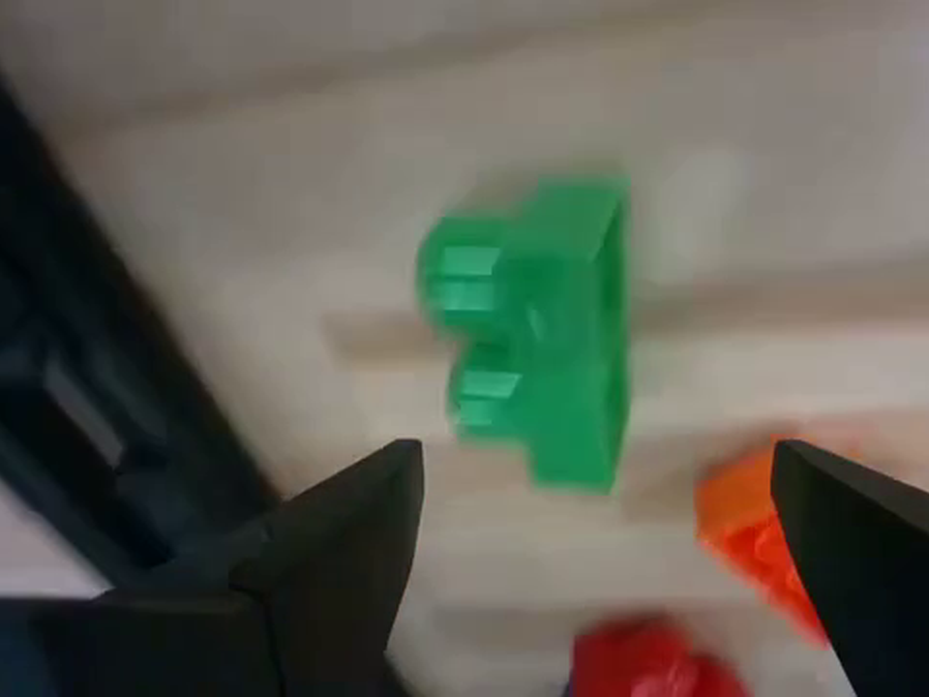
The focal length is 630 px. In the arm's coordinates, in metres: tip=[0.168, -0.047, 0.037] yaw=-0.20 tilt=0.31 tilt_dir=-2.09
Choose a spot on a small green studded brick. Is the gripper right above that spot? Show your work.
Small green studded brick: at (537, 332)
Where the gripper would land: (604, 402)
Error right in the image: about -0.013 m
Error up in the image: about 0.015 m
Image right, in the arm's axes = (cos(yaw), sin(yaw)) = (cos(-0.20), sin(-0.20)) = (0.980, -0.199)
Image up, in the arm's axes = (-sin(yaw), cos(yaw)) = (0.199, 0.980)
Move = error right * image right + error up * image up = -0.013 * (0.980, -0.199) + 0.015 * (0.199, 0.980) = (-0.010, 0.017) m
Target = tip + move = (0.168, -0.047) + (-0.010, 0.017) = (0.158, -0.030) m
Distance to move = sqrt((-0.010)^2 + 0.017^2) = 0.01972 m
Lined up (within 0.02 m)? 0.01972 < 0.02, so yes
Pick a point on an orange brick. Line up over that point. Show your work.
Orange brick: at (753, 527)
Where the gripper would land: (604, 402)
Error right in the image: about 0.041 m
Error up in the image: about -0.051 m
Image right, in the arm's axes = (cos(yaw), sin(yaw)) = (cos(-0.20), sin(-0.20)) = (0.980, -0.199)
Image up, in the arm's axes = (-sin(yaw), cos(yaw)) = (0.199, 0.980)
Move = error right * image right + error up * image up = 0.041 * (0.980, -0.199) + (-0.051) * (0.199, 0.980) = (0.030, -0.058) m
Target = tip + move = (0.168, -0.047) + (0.030, -0.058) = (0.198, -0.105) m
Distance to move = sqrt(0.030^2 + (-0.058)^2) = 0.065 m
Lined up before the move (within 0.02 m)? 0.065 >= 0.02, so no
